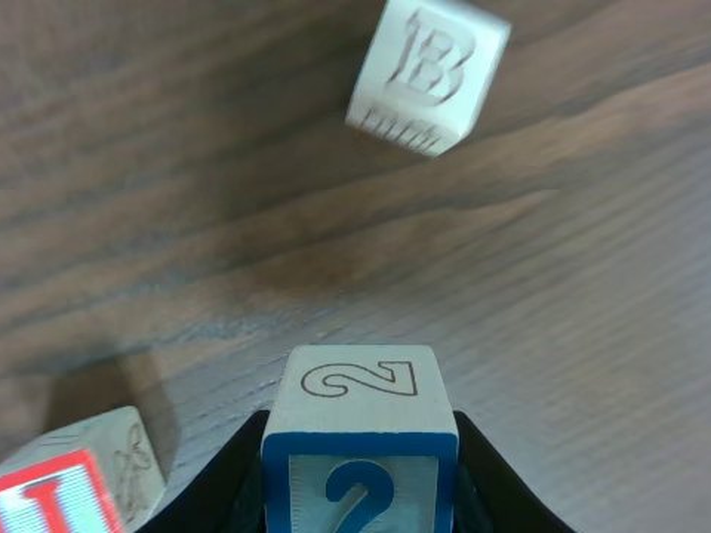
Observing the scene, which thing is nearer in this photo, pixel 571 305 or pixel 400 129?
pixel 400 129

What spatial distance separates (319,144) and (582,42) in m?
0.09

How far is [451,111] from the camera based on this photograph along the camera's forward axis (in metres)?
0.12

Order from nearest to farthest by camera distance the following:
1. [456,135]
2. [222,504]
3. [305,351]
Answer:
[222,504], [305,351], [456,135]

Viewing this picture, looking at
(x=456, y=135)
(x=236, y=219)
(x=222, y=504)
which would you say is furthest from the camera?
(x=236, y=219)

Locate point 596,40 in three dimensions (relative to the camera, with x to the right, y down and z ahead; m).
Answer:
(0.077, -0.072, 0.153)

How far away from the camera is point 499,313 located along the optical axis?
0.15 metres

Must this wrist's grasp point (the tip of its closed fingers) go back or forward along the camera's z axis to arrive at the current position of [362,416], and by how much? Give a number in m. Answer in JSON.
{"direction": "back", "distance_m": 0.019}

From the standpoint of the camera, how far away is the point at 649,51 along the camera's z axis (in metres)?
0.15

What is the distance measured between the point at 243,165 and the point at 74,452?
0.290 feet

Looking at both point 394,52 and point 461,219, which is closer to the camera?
point 394,52

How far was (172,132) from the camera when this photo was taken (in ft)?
0.47

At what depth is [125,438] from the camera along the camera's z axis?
0.13 metres

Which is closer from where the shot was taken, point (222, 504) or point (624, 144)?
point (222, 504)

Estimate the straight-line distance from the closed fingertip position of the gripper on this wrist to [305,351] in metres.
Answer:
0.02

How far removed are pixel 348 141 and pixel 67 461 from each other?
4.49 inches

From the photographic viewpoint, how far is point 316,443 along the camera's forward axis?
7.3 cm

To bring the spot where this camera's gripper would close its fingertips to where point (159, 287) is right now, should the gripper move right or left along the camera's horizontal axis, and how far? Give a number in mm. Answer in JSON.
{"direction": "left", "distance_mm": 58}

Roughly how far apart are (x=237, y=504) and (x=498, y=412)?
0.366 ft

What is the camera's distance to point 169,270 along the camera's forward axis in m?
0.14

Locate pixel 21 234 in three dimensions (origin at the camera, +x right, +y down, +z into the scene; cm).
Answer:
(-9.9, -0.9, 14.1)

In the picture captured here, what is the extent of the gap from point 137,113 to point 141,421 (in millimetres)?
93

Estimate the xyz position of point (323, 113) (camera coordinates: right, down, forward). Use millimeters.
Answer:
(-10, -47, 146)

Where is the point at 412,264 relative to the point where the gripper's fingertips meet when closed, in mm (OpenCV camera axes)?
(19, -35, 56)

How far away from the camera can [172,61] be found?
14.2 centimetres

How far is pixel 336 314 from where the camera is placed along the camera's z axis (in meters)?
0.15

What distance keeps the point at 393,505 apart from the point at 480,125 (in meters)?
0.12
